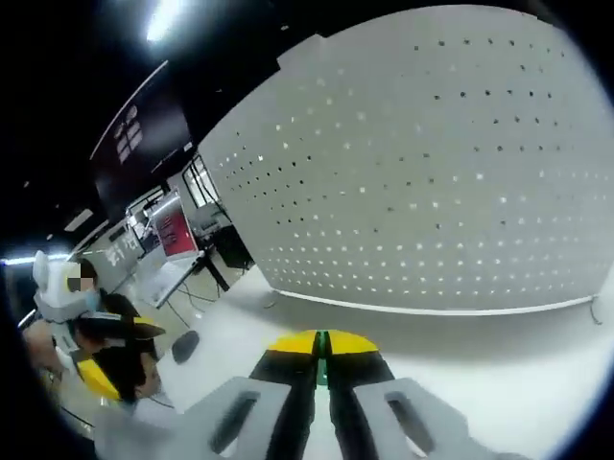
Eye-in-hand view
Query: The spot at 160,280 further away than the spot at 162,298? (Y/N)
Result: Y.
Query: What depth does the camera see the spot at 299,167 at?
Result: 9.5 in.
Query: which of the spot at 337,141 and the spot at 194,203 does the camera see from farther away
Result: The spot at 194,203.
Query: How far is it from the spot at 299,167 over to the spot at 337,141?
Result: 2.5 in.
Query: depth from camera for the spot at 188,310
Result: 80.8 in.
